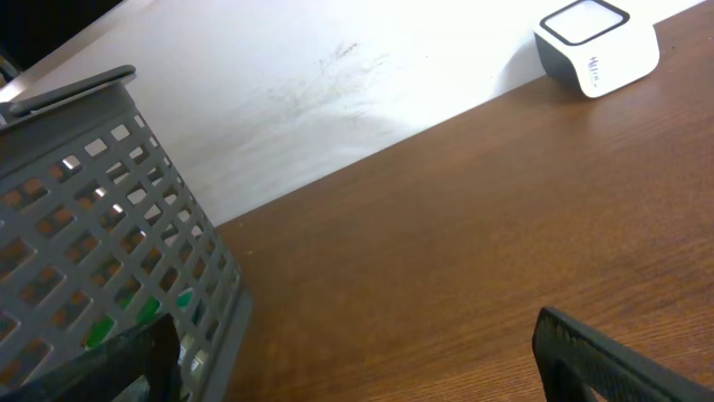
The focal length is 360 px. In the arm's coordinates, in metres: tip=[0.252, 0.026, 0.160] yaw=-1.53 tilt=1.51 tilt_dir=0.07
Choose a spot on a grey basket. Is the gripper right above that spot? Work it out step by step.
Grey basket: at (115, 255)
Where the gripper would land: below the image
Gap right in the image ~ -0.210 m
Gap up in the image ~ 0.153 m
Image right, in the arm's axes = (cos(yaw), sin(yaw)) = (cos(-1.53), sin(-1.53)) = (0.041, -0.999)
Image up, in the arm's axes = (-sin(yaw), cos(yaw)) = (0.999, 0.041)
Move = gap right * image right + gap up * image up = -0.210 * (0.041, -0.999) + 0.153 * (0.999, 0.041) = (0.144, 0.216) m
Goal = tip + move = (0.252, 0.026) + (0.144, 0.216) = (0.396, 0.242) m
Distance to move = sqrt(0.144**2 + 0.216**2) = 0.260 m
Lined up (within 0.02 m)? 0.260 >= 0.02, so no
